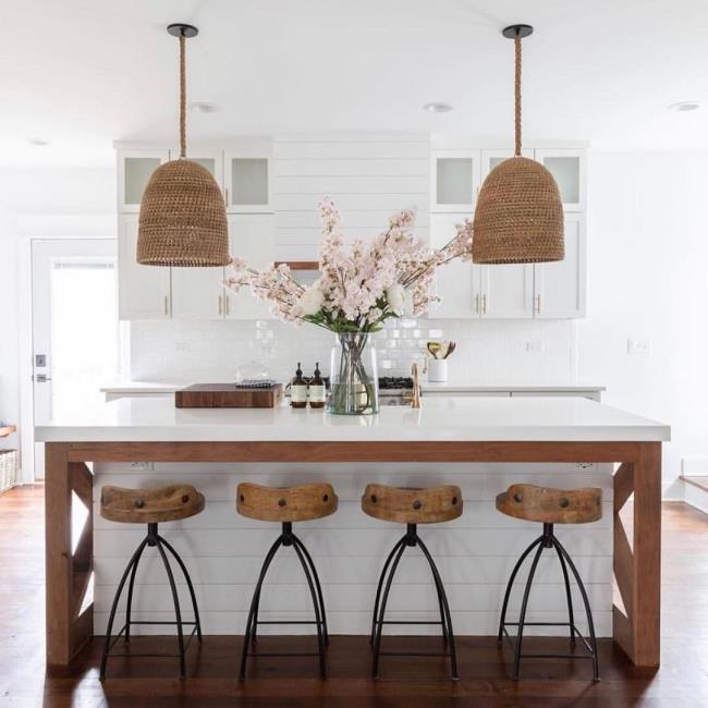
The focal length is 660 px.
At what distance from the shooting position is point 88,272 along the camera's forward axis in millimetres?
5660

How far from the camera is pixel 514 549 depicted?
2854 millimetres

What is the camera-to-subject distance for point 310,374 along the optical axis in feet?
17.0

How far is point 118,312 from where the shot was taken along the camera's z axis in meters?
5.06

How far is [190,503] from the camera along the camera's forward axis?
8.36 feet

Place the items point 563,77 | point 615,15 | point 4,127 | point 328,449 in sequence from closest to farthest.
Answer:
point 328,449
point 615,15
point 563,77
point 4,127

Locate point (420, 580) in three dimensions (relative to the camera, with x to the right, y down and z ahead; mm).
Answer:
(290, 979, 2850)

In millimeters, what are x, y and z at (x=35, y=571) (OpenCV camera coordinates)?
(-1745, 1190, 3605)

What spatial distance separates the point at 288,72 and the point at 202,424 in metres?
2.15

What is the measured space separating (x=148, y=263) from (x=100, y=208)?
3.44 m

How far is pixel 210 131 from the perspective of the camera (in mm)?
4688

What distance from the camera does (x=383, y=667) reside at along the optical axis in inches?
102

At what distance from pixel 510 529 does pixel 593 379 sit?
287 centimetres

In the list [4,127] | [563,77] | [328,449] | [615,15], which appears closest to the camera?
[328,449]

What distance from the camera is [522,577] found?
285 centimetres

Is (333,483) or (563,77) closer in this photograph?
(333,483)

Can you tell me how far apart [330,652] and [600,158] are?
4.35 metres

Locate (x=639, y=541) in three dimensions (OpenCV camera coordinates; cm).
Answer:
(112, 73, 257)

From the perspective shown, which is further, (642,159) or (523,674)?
(642,159)

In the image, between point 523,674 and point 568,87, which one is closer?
point 523,674

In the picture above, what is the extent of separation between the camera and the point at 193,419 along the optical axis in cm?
266

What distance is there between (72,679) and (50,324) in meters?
3.83

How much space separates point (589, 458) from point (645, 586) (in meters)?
0.56
